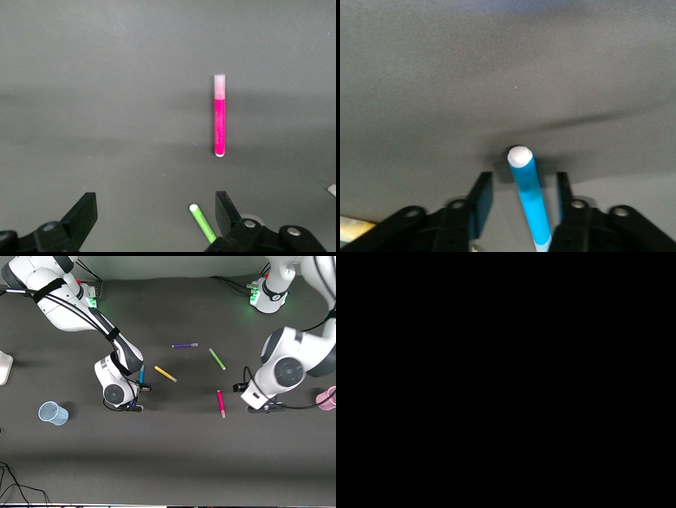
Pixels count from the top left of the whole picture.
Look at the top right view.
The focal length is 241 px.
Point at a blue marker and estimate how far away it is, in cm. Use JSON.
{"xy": [528, 193], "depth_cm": 15.6}
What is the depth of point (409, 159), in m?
0.15
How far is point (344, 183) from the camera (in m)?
0.16
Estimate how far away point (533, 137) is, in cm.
14.4
